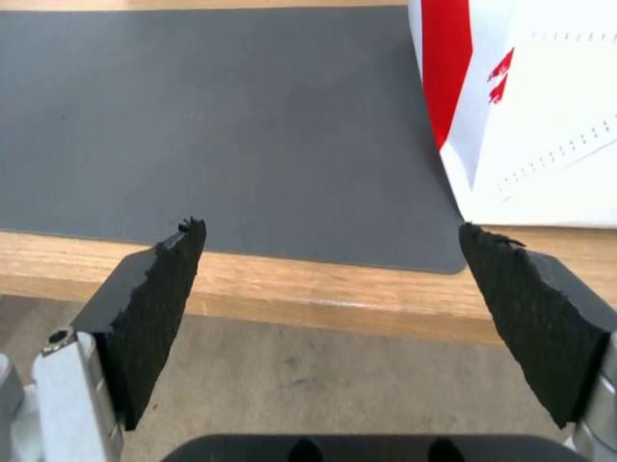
The front-to-back separation from point (518, 296) back to point (385, 268) is 104 mm.
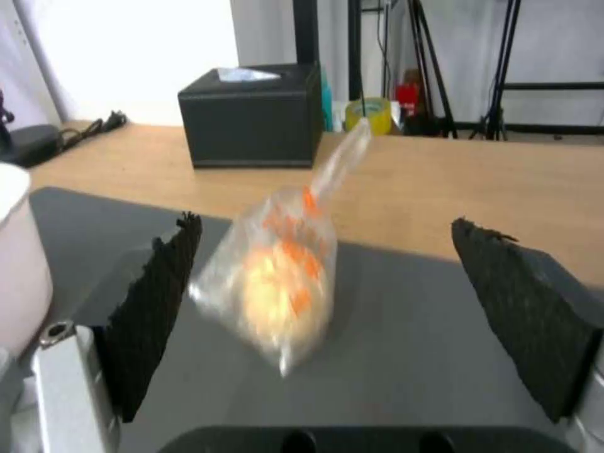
The front-to-back separation from point (389, 230) back to point (523, 99) is 1905 mm.
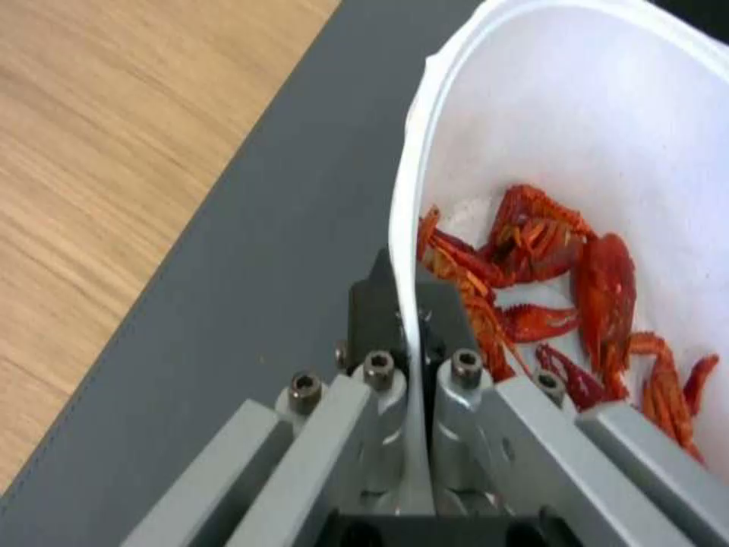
The front-to-back separation from point (46, 384) back to point (39, 137) is 38 mm.
